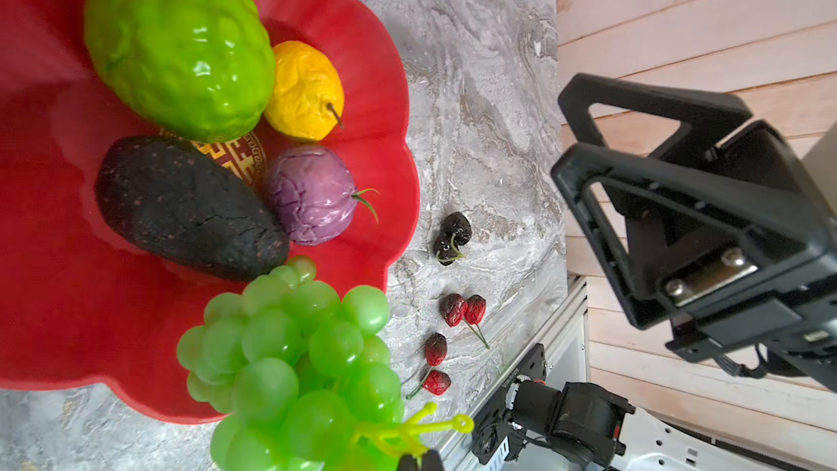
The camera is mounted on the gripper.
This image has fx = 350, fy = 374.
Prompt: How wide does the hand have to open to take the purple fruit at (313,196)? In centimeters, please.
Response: 4.8

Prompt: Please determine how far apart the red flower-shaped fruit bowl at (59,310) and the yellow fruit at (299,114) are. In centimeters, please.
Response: 14.1

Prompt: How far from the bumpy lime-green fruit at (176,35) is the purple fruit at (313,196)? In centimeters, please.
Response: 8.5

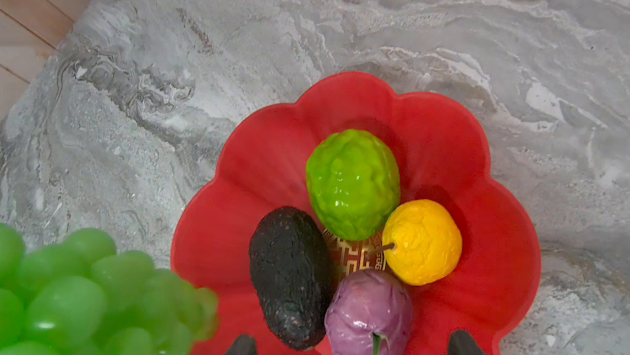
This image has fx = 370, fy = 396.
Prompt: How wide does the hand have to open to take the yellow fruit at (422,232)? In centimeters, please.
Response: 4.9

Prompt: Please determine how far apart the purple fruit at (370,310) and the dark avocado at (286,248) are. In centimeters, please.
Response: 6.9

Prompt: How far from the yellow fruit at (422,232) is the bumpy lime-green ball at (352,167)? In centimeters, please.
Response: 5.8

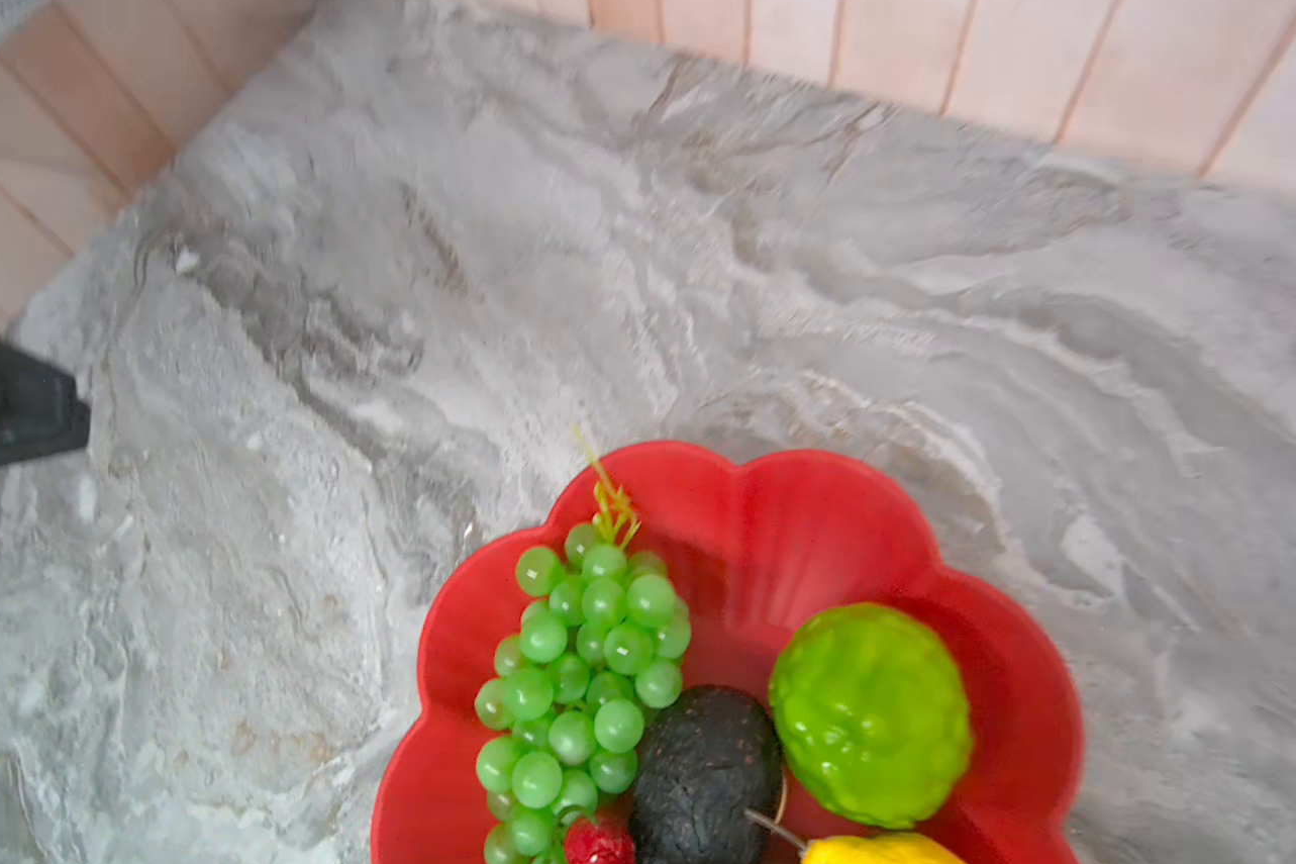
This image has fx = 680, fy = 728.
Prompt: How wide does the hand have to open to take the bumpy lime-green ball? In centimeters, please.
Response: 6.1

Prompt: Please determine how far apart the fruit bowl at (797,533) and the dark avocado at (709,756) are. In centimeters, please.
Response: 10.0

